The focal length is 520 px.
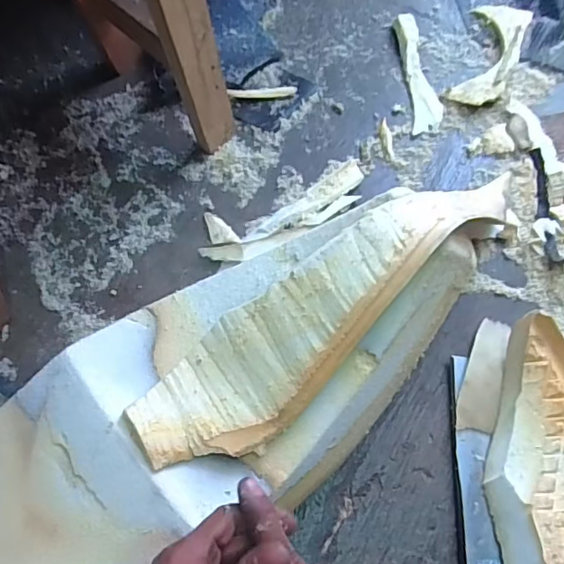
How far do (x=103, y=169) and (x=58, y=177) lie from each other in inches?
2.47

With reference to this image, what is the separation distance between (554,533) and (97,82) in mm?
859

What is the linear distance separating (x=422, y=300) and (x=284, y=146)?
37.1cm

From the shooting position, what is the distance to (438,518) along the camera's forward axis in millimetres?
562

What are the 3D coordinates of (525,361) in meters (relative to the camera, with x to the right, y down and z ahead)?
(0.281, 0.095, 0.607)

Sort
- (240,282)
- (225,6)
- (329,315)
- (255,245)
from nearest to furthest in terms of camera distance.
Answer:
(329,315)
(240,282)
(255,245)
(225,6)

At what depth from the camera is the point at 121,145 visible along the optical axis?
771mm

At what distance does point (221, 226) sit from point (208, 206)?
0.043 meters

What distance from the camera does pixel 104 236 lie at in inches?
27.64

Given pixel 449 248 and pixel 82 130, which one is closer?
pixel 449 248

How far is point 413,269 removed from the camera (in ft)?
1.576

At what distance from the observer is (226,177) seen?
2.492ft

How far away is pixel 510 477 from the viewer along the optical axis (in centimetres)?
56.2

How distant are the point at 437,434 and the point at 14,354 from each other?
52.1 centimetres

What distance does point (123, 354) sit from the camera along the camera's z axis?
505 mm

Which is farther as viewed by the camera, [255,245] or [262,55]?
[262,55]

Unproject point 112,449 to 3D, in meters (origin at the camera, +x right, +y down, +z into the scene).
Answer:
(-0.153, 0.152, 0.447)

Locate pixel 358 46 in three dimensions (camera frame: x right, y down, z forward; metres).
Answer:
(0.118, -0.361, 0.887)

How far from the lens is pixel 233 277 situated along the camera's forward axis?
0.549 m

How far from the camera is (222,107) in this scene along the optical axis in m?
0.730

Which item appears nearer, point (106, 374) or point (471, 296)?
point (106, 374)

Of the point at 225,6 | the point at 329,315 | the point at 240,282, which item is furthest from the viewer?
the point at 225,6

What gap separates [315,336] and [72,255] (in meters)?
0.380
